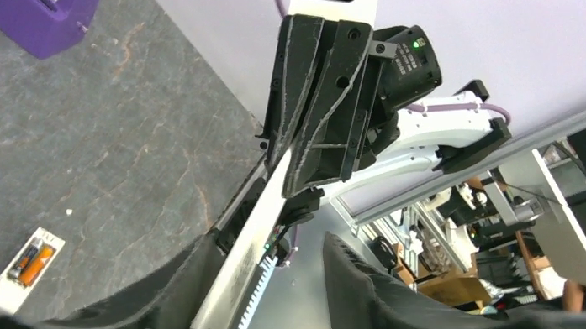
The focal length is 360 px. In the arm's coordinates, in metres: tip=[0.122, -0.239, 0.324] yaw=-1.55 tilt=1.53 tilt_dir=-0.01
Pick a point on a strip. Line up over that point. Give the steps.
Strip: at (246, 261)
Where the gripper would land: (264, 243)
Offset right in the picture ≈ -0.009 m
Offset up in the picture ≈ -0.012 m
Picture right, in the arm's axes = (cos(yaw), sin(yaw)) = (cos(-1.55), sin(-1.55)) = (0.021, -1.000)
Picture up, in the arm's axes = (-sin(yaw), cos(yaw)) = (1.000, 0.021)
Move = offset right * picture right + offset up * picture up = -0.009 * (0.021, -1.000) + (-0.012) * (1.000, 0.021) = (-0.012, 0.009) m
Goal = tip + move = (0.122, -0.239) + (-0.012, 0.009) = (0.110, -0.230) m
Length of the move = sqrt((-0.012)^2 + 0.009^2) = 0.015 m
Lined up already (within 0.02 m)? 0.015 < 0.02, so yes
